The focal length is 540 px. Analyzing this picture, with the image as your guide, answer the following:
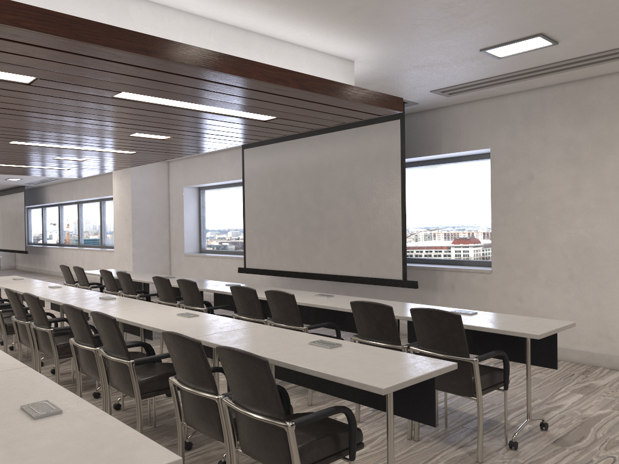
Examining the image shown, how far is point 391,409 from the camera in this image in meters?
2.59

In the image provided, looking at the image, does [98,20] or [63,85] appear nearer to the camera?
[98,20]

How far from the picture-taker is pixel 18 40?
2808 mm

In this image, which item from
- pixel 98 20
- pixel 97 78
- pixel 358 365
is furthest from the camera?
pixel 97 78

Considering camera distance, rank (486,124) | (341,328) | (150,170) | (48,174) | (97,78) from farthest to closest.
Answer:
(150,170) → (48,174) → (486,124) → (341,328) → (97,78)

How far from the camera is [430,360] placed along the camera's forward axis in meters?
2.69

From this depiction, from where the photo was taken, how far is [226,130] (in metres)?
5.50

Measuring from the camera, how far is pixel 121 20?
3312 millimetres

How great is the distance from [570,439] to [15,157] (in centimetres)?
731

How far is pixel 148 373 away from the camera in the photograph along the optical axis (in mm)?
3589

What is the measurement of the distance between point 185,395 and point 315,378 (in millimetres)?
853

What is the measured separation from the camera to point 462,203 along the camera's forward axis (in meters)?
7.00

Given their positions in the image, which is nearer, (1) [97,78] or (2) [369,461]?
(2) [369,461]

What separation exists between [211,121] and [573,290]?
4.08 metres

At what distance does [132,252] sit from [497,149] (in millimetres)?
7850

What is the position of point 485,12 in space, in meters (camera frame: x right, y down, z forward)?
(1.22, -1.52, 3.71)

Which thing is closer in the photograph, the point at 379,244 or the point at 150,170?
the point at 379,244

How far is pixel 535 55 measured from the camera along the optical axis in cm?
470

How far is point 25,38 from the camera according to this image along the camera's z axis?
2.78 metres

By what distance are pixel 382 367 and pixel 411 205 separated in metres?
5.24

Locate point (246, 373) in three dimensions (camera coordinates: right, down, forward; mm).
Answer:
(-272, 615, 2329)

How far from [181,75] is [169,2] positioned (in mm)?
468

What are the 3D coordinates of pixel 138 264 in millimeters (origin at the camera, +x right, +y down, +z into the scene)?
(-3594, 676, 11281)
